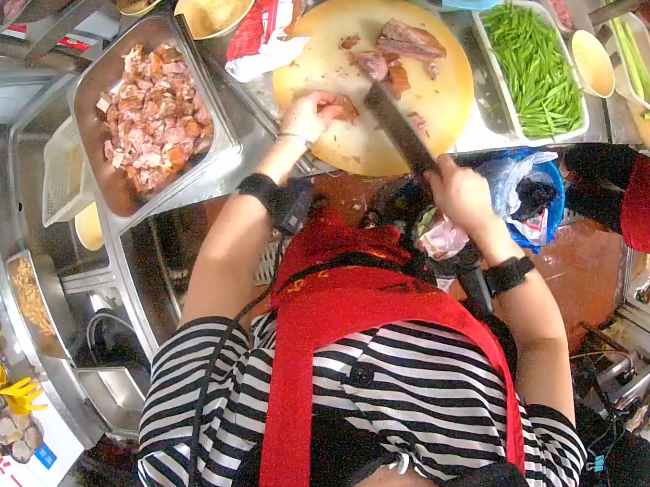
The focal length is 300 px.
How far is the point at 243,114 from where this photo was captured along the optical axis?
49.8 cm

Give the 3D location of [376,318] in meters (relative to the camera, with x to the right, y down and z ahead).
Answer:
(0.043, 0.064, 0.243)

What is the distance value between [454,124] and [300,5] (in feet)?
1.172

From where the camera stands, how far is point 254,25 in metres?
0.395

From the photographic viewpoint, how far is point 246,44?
421mm

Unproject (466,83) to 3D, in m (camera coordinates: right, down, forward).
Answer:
(0.253, -0.290, 0.431)

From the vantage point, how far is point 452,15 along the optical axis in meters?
0.425

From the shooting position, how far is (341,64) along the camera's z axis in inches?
17.56

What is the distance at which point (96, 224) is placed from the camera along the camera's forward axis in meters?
0.657

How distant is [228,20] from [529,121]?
2.018 feet

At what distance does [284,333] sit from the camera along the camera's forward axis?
21.8cm

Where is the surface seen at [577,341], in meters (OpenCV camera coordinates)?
(1.726, 0.696, 1.394)

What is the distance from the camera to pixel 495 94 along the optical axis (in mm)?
466

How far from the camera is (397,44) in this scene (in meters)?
0.410

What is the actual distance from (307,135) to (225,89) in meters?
0.233
